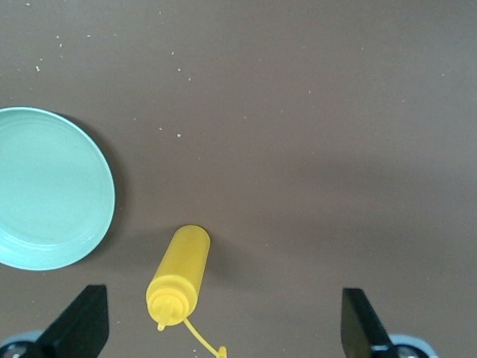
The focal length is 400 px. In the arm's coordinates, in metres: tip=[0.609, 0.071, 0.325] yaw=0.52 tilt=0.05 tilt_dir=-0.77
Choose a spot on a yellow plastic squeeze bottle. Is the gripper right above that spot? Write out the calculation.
Yellow plastic squeeze bottle: at (173, 291)
Where the gripper would land: (239, 156)
Error right in the image ≈ -0.059 m
Error up in the image ≈ -0.097 m
Image right, in the arm's axes = (cos(yaw), sin(yaw)) = (cos(0.52), sin(0.52)) = (0.868, 0.497)
Image up, in the arm's axes = (-sin(yaw), cos(yaw)) = (-0.497, 0.868)
Move = error right × image right + error up × image up = -0.059 × (0.868, 0.497) + (-0.097) × (-0.497, 0.868) = (-0.003, -0.114) m
Target = tip + move = (0.609, 0.071) + (-0.003, -0.114) = (0.606, -0.043) m
Distance to move = √((-0.003)² + (-0.114)²) = 0.114 m
Lined up (within 0.02 m)? 0.114 ≥ 0.02, so no
